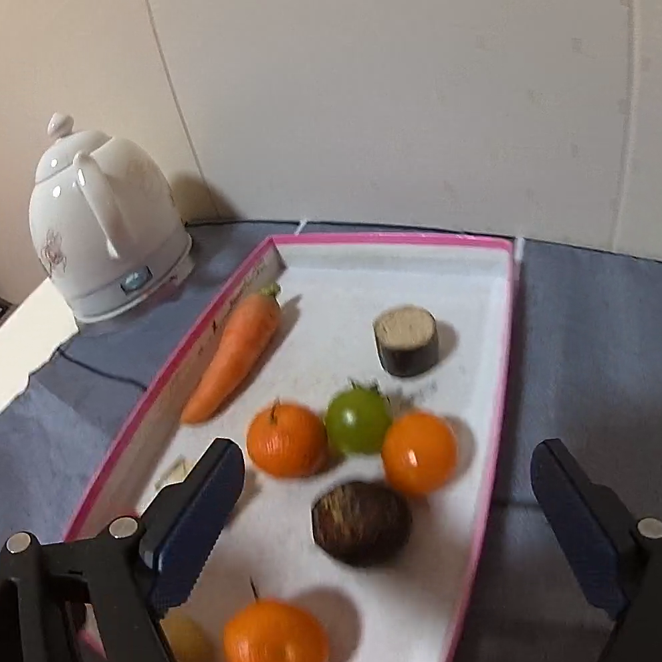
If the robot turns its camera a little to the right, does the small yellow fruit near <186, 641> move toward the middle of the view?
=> No.
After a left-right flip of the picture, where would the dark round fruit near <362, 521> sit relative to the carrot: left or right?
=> Left.
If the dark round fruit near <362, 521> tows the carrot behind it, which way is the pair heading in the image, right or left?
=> Right.
